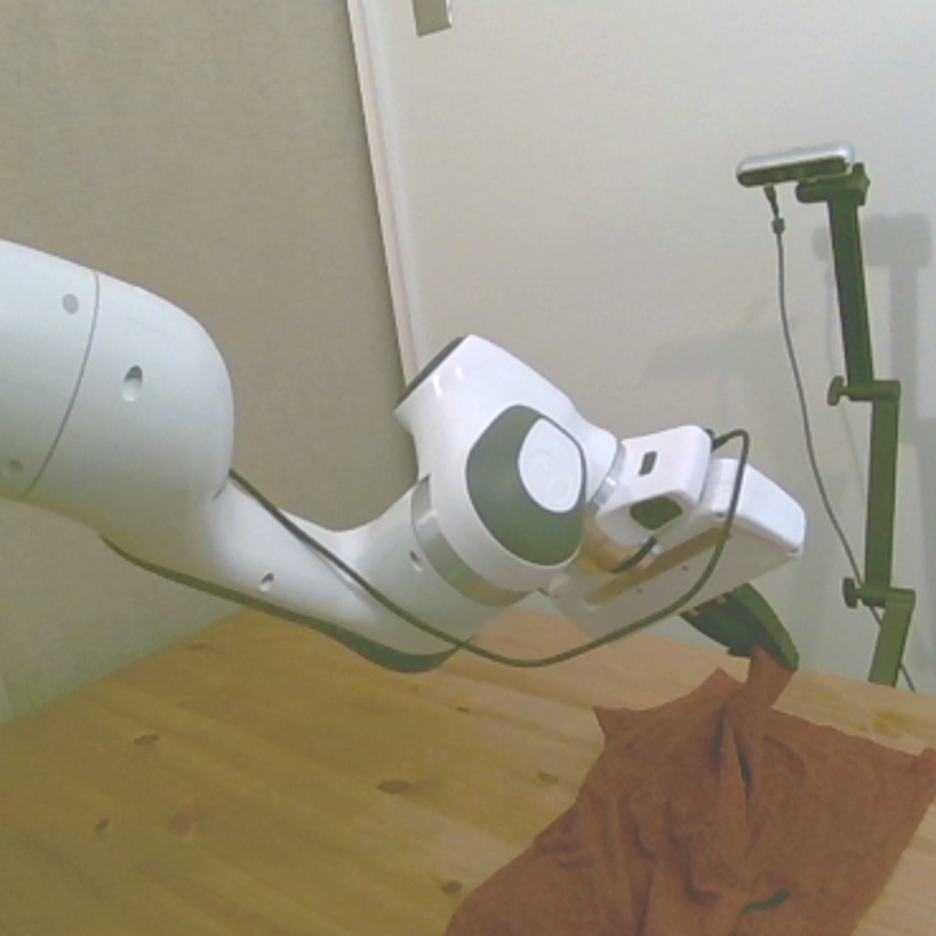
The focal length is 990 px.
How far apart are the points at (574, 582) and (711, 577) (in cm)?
10.0
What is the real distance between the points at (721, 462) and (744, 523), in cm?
4.2
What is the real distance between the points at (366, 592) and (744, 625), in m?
0.279
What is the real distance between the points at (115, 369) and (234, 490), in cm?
15.7
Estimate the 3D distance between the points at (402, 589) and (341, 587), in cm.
4.5
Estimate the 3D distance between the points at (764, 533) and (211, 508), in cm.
34.0
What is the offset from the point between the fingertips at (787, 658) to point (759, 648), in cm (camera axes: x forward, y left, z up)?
-1.3, 2.4, 1.0
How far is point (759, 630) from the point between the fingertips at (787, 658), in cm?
4.7
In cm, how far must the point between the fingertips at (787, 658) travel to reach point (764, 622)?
4.7
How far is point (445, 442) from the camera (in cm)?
58.3
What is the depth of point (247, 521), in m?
0.573
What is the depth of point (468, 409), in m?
0.596
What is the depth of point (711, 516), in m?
0.627
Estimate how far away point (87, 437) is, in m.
0.426
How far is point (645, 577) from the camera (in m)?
0.692
